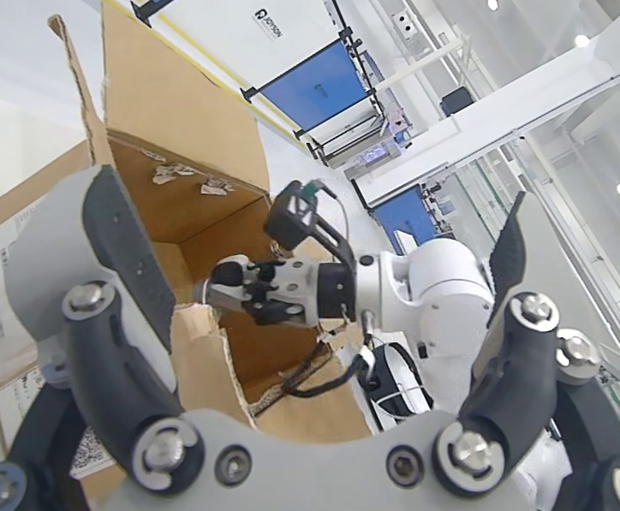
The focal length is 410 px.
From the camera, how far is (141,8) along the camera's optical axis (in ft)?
7.41

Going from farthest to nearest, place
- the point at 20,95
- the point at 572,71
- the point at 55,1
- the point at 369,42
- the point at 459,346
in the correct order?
the point at 369,42, the point at 572,71, the point at 55,1, the point at 20,95, the point at 459,346

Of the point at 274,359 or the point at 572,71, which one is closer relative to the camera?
the point at 274,359

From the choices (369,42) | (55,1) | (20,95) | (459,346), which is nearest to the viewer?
(459,346)

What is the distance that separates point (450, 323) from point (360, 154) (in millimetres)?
5621

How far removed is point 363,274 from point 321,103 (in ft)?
13.68

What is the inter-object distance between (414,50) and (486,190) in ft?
9.04

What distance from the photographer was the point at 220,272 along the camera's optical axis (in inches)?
17.36

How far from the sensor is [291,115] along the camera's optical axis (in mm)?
4248

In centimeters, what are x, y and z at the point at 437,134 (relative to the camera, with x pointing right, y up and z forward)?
(188.7, 176.5, 581.4)

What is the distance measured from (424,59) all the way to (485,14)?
143.6 centimetres

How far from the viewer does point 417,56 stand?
6407mm

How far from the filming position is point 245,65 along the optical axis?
3191 millimetres

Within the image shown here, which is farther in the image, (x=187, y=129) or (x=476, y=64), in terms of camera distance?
(x=476, y=64)

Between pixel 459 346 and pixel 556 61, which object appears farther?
pixel 556 61

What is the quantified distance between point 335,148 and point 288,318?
17.067 ft

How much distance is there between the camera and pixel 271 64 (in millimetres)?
3312

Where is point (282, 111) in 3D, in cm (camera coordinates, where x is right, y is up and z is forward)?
(-28.9, 149.4, 411.4)

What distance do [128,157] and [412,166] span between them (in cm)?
600.3

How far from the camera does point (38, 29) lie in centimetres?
141.4

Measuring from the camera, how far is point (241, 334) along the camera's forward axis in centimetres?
57.4

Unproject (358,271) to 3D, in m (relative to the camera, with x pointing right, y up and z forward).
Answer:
(0.046, -0.015, 0.396)

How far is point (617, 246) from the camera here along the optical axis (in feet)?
21.68
